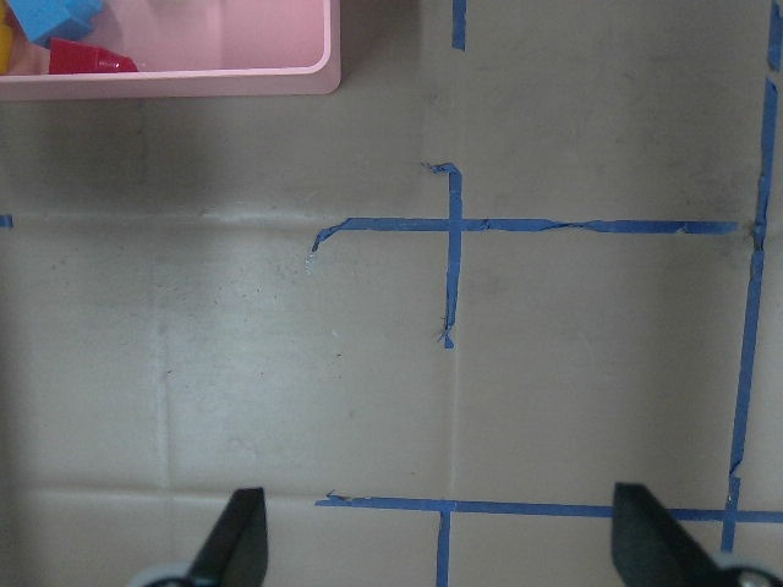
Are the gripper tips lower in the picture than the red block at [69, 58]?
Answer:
yes
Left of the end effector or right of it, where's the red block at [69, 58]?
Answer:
left
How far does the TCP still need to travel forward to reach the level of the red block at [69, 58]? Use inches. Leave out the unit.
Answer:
11.4
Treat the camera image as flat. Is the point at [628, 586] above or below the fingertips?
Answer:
below
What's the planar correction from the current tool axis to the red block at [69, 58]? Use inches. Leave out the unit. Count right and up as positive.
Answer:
-10.1, 8.0
